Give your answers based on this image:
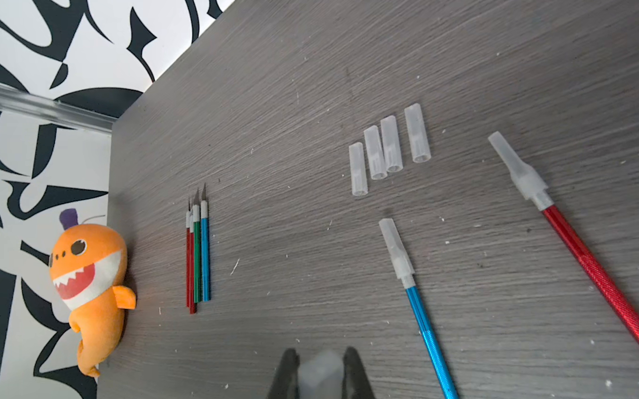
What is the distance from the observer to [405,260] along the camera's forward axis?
223 mm

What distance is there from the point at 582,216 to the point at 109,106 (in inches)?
33.33

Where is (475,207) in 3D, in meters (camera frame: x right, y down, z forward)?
(0.101, 0.005, 0.205)

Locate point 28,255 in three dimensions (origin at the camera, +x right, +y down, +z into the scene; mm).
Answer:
(-558, 99, 621)

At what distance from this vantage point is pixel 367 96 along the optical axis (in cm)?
27.0

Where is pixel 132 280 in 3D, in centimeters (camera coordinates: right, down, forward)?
(-31.9, 12.8, 55.4)

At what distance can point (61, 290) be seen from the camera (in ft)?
1.646

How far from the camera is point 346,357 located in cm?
9.0

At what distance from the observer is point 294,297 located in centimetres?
30.2

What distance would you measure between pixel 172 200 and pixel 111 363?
0.310 m

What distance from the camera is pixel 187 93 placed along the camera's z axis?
1.661 feet

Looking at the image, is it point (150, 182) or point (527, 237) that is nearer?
point (527, 237)

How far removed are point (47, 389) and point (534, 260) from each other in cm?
80.7

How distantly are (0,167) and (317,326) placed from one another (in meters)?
0.716

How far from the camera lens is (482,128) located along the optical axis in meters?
0.207

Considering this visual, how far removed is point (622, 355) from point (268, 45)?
39.0 centimetres

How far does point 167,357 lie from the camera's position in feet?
1.468

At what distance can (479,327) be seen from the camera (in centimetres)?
19.8

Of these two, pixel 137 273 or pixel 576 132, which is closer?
pixel 576 132

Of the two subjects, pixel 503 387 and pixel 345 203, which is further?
pixel 345 203

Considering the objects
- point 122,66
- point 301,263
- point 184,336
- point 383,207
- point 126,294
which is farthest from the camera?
point 122,66

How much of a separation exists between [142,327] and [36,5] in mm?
485

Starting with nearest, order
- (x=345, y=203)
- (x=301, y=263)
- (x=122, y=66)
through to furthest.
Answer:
(x=345, y=203), (x=301, y=263), (x=122, y=66)
